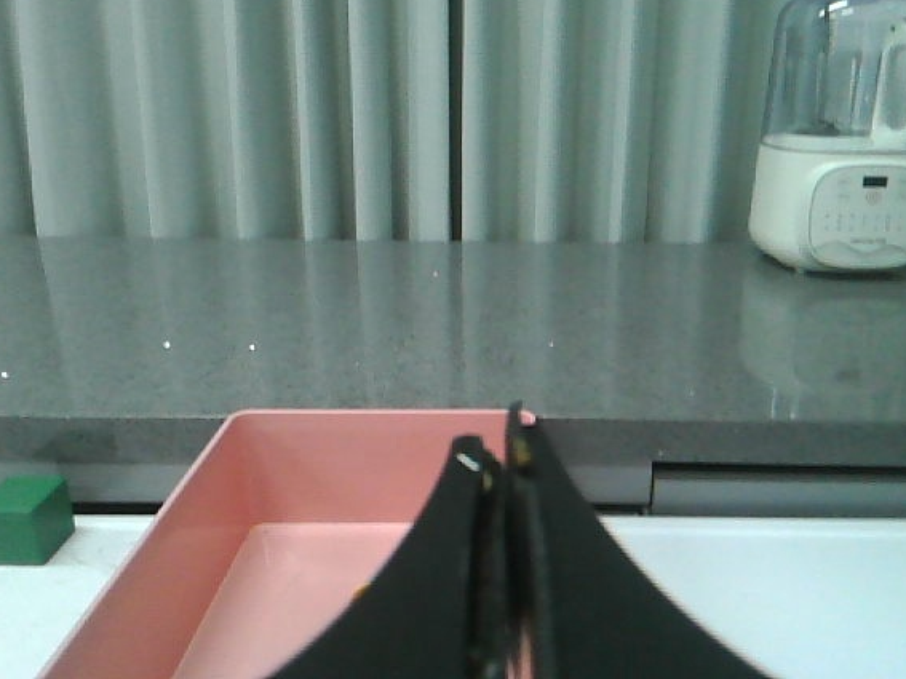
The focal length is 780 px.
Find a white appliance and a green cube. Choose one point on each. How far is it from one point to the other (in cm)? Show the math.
White appliance: at (841, 198), depth ≈ 96.8 cm
Green cube: at (29, 512), depth ≈ 58.7 cm
Difference across the image ≈ 81.7 cm
Depth difference = 96.8 - 58.7 = 38.1 cm
Straight-line distance = √(difference across the image² + depth difference²) = √(81.7² + 38.1²) = 90.1 cm
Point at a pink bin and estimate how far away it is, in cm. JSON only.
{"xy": [294, 504], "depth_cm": 63.3}
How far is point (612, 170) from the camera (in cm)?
121.1
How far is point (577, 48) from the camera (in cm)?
117.4
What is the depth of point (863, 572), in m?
0.59
